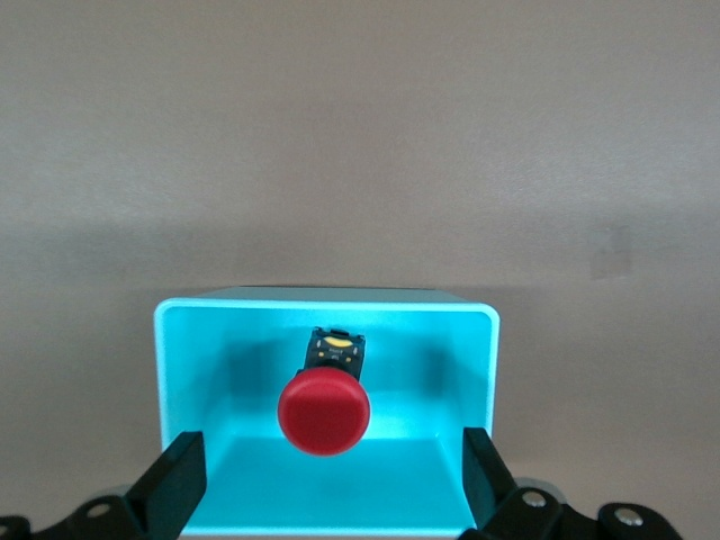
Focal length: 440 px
Q1. In the end effector frame, what up/down move lines me up with the red button near column 323, row 410? Measure in mm.
A1. Up 7 mm.

Q2. State the lateral offset of the red button near column 323, row 410 with respect to the gripper tips. Measure in mm.
A2. Left 6 mm.

Q3. Approach-axis distance from fingertips to the red button near column 323, row 410, please. Measure in mm.
A3. 11 mm.

